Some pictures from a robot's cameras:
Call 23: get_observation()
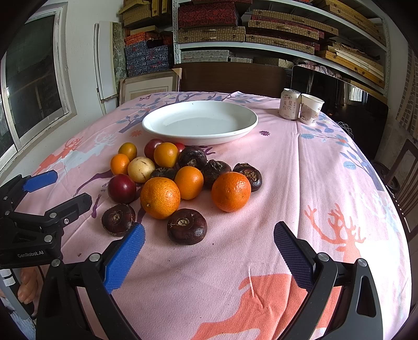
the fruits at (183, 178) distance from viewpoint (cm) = 18.9
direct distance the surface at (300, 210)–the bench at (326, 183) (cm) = 8.8
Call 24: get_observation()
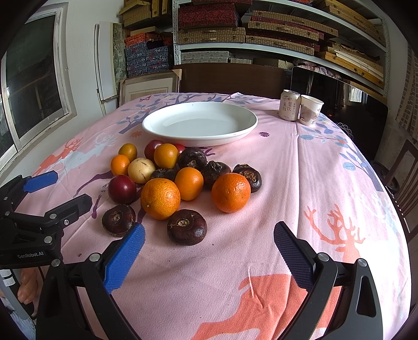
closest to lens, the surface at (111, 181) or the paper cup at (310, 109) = surface at (111, 181)
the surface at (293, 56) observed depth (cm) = 84.7
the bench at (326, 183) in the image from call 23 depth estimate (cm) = 21.1
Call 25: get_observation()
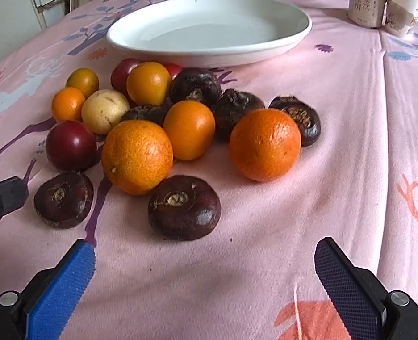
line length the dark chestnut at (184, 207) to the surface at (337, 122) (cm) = 14.9
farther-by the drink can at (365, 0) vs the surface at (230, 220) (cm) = 16.8
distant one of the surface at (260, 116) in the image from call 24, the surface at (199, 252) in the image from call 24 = surface at (260, 116) in the image from call 24
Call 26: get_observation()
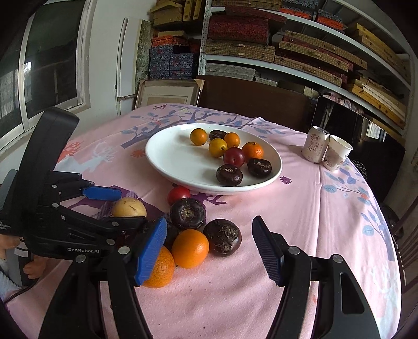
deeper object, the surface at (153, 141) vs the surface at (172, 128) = surface at (172, 128)
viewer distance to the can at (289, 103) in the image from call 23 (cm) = 39.3
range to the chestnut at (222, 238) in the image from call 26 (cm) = 15.7
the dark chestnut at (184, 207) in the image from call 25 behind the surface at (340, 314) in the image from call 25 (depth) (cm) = 6.7
